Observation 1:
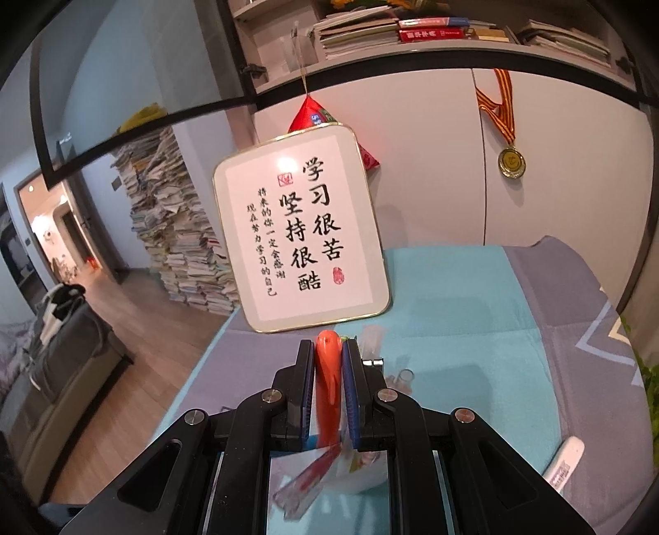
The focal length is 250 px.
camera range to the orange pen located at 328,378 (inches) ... 4.2
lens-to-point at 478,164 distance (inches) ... 16.1
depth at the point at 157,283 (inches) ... 74.3
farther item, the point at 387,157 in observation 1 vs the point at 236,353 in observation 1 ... point at 387,157 in observation 1
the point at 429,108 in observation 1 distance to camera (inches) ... 15.0
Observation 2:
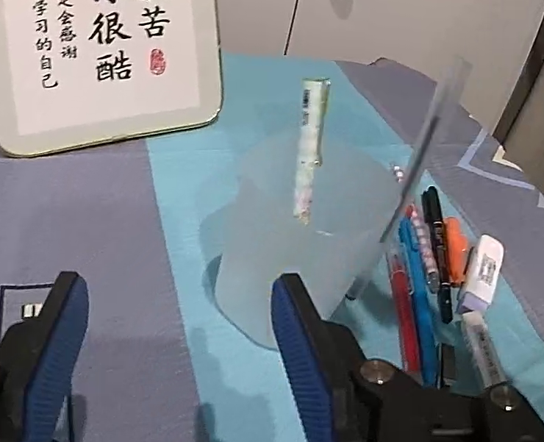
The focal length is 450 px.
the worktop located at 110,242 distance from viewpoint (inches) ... 10.3
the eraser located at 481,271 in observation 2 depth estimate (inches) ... 11.9
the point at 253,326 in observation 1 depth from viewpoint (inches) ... 13.0
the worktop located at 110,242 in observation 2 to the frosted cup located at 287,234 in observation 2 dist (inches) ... 5.1
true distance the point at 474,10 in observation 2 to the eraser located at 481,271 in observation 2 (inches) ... 24.3
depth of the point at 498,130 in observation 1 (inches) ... 13.6
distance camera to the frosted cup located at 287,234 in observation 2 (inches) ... 7.3
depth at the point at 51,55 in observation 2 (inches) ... 10.9
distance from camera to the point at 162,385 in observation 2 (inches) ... 8.2
